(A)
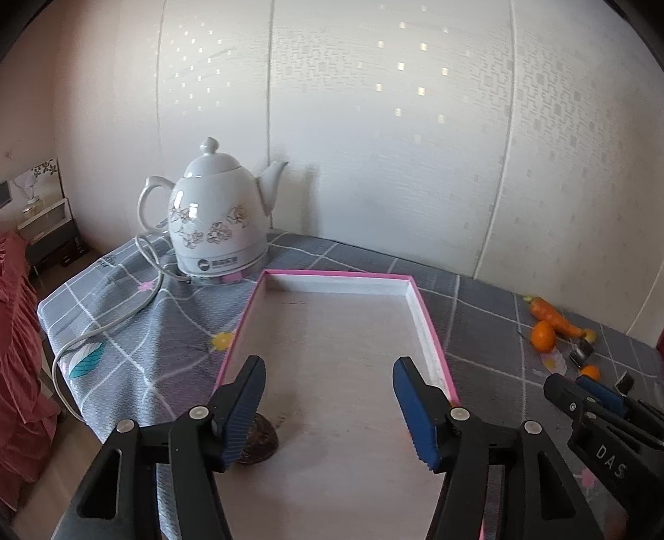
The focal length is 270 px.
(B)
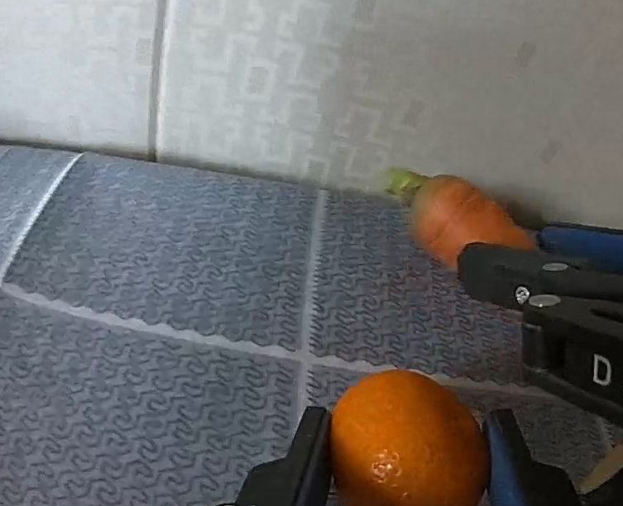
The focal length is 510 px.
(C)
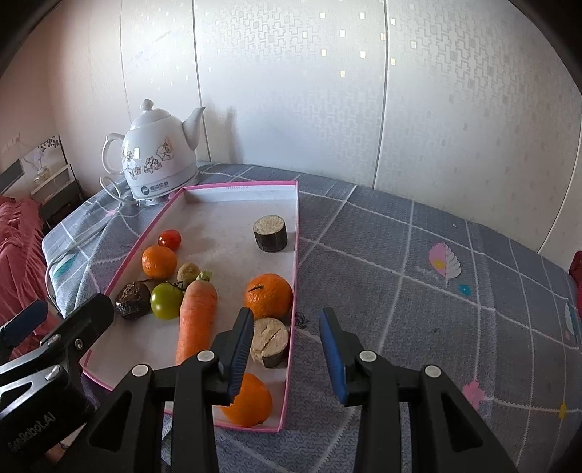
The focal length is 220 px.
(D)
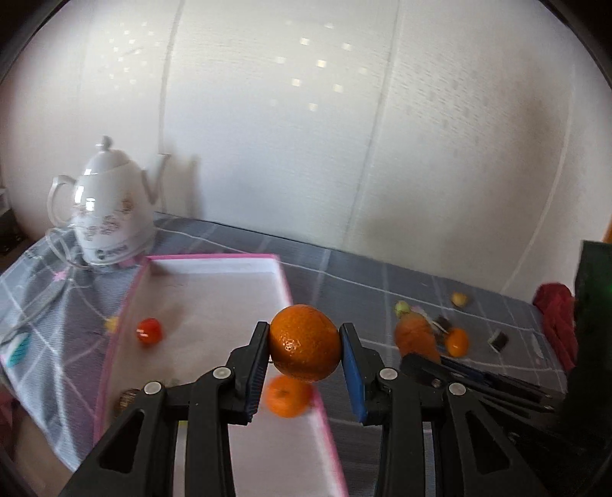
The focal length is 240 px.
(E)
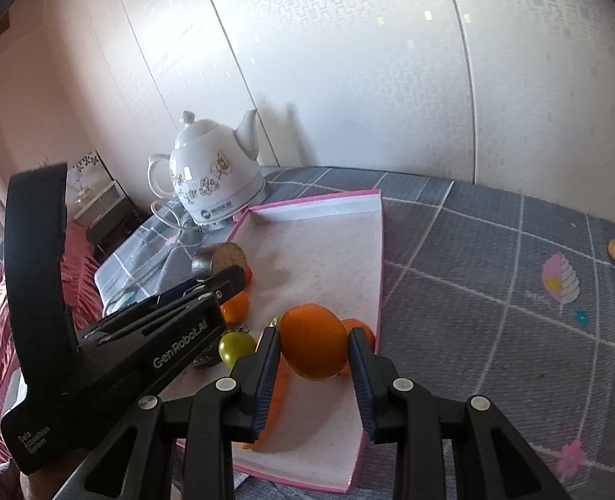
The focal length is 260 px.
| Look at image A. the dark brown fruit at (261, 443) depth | 15.1 centimeters |
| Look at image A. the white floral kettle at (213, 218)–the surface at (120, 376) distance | 22.2 centimeters |
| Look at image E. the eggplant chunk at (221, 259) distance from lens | 18.2 centimeters |
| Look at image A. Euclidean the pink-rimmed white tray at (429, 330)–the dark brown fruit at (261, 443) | 18.8 centimeters |
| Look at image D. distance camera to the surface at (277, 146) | 34.6 centimeters |
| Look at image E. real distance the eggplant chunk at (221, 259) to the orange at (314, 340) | 10.1 centimeters |
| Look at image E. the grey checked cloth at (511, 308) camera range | 17.3 centimeters |
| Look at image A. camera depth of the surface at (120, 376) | 19.8 centimeters |
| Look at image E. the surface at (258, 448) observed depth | 15.6 centimeters |
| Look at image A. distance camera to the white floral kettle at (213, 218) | 30.9 centimeters |
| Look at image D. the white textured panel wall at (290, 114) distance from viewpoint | 31.2 centimeters |
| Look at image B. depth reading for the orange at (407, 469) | 9.6 centimeters |
